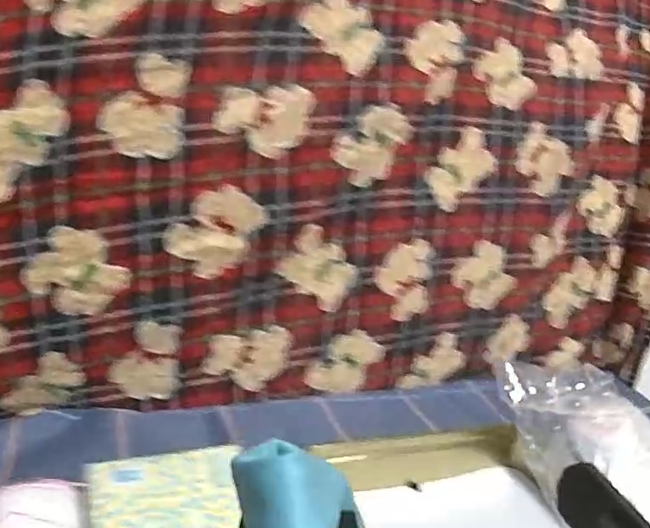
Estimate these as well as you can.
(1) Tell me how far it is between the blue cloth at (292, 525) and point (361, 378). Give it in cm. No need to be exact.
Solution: It's about 42 centimeters.
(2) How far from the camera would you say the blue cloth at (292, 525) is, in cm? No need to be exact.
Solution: Around 9 centimeters.
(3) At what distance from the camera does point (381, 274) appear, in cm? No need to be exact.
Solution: 48 centimeters from the camera.
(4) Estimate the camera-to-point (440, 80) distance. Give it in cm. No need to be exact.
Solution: Close to 44 centimeters.
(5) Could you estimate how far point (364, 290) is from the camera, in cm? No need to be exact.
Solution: Around 48 centimeters.
